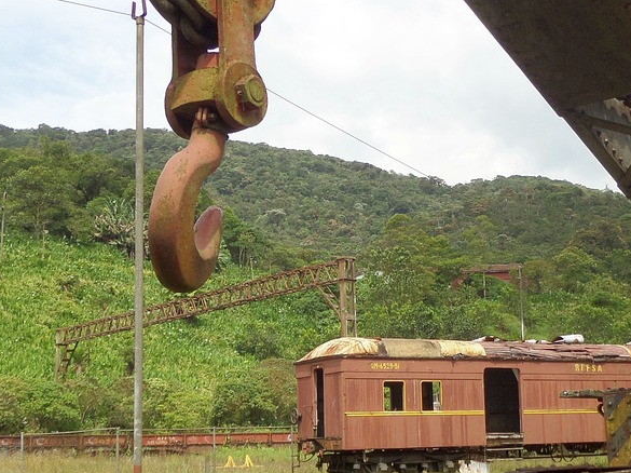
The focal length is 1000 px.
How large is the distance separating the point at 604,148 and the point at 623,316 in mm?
41556

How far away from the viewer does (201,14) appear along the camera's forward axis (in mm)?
2869

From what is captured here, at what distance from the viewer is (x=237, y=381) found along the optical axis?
35639 millimetres

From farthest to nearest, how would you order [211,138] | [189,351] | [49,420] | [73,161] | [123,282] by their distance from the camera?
1. [73,161]
2. [123,282]
3. [189,351]
4. [49,420]
5. [211,138]

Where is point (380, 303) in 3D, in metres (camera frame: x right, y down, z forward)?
(3.08, 3.18, 47.33)

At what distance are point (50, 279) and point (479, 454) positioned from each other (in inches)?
1699

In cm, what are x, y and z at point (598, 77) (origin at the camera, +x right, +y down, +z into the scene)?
(156, -88, 542)

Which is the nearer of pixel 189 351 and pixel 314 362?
pixel 314 362

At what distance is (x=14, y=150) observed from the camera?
7867 cm

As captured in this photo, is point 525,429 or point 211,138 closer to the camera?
point 211,138

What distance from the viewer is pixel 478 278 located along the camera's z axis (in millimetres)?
58776

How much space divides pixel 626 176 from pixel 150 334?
161 feet

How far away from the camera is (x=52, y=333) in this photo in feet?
165

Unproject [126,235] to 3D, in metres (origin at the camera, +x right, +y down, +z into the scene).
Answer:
(-12.46, -0.05, 67.19)

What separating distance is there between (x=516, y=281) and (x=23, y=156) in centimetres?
3799

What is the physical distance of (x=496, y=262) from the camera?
2615 inches

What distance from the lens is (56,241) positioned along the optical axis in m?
68.0

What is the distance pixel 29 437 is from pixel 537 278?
40.0 metres

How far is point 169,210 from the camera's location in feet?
8.16

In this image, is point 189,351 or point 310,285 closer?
point 310,285

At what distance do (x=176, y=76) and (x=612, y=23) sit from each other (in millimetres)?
2920

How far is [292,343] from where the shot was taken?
53.9m

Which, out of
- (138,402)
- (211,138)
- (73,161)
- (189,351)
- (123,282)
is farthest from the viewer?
(73,161)
